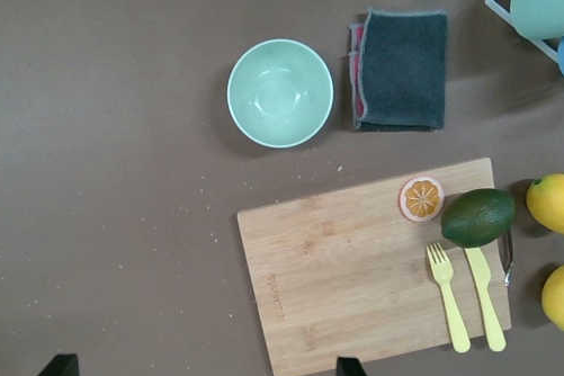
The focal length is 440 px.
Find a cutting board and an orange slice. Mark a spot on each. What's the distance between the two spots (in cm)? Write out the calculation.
Cutting board: pixel (372, 266), depth ≈ 56.6 cm
Orange slice: pixel (420, 199), depth ≈ 54.8 cm
Gap in the image plane ≈ 10.3 cm
Depth gap = 56.6 - 54.8 = 1.8 cm
Total distance = √(gap in the image plane² + depth gap²) = √(10.3² + 1.8²) = 10.5 cm
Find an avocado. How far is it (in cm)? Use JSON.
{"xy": [476, 217], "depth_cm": 49.7}
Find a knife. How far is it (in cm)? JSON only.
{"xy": [485, 297], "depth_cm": 57.1}
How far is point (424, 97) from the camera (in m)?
0.526
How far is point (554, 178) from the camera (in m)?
0.529
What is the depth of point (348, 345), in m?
0.584
